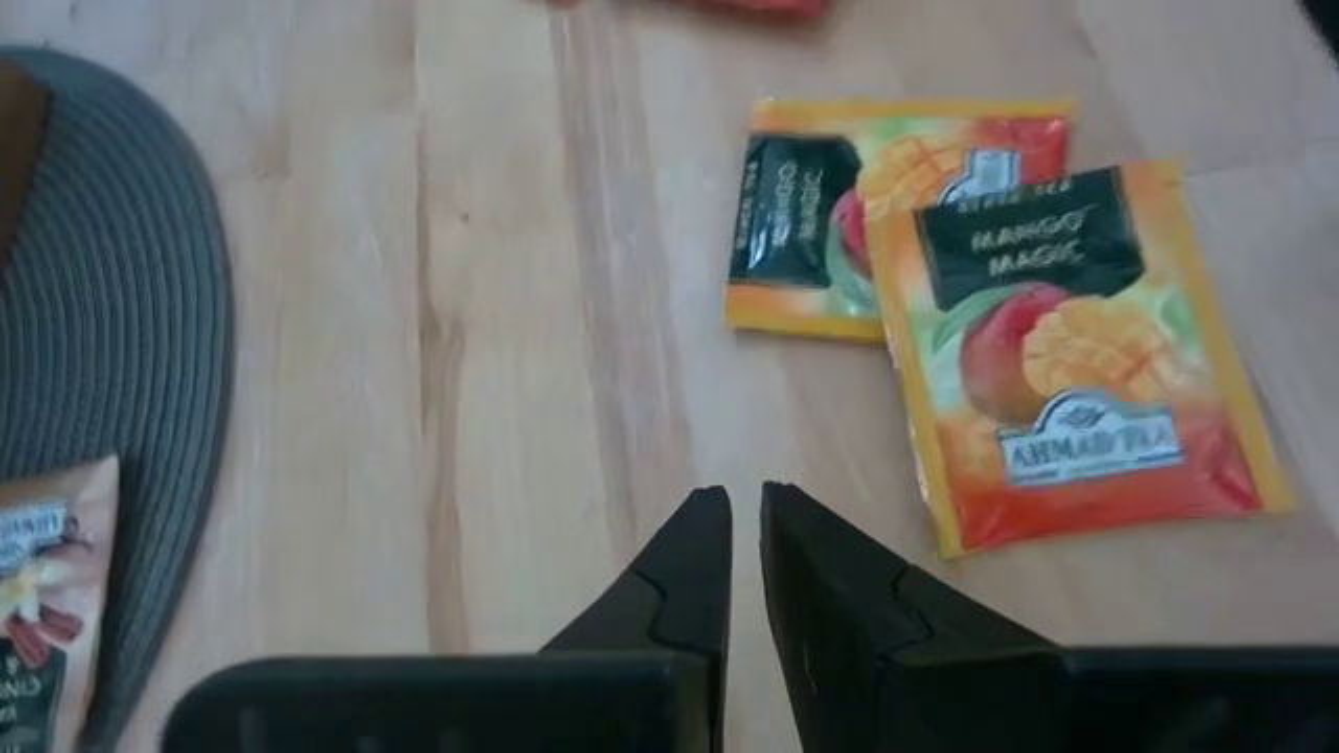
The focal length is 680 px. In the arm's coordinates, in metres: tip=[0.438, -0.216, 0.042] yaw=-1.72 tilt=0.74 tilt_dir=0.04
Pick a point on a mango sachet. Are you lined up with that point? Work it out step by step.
Mango sachet: pixel (1084, 411)
Where the gripper would land if it went straight down: (756, 542)
Offset right in the picture ≈ 0.068 m
Offset up in the picture ≈ 0.021 m
Picture right, in the arm's axes = (cos(yaw), sin(yaw)) = (cos(-1.72), sin(-1.72)) = (-0.149, -0.989)
Picture up, in the arm's axes = (-sin(yaw), cos(yaw)) = (0.989, -0.149)
Move = offset right * picture right + offset up * picture up = 0.068 * (-0.149, -0.989) + 0.021 * (0.989, -0.149) = (0.011, -0.070) m
Goal = tip + move = (0.438, -0.216) + (0.011, -0.070) = (0.449, -0.286) m
Length of the move = sqrt(0.011^2 + (-0.070)^2) = 0.071 m
Lined up (within 0.02 m)? 0.071 >= 0.02, so no
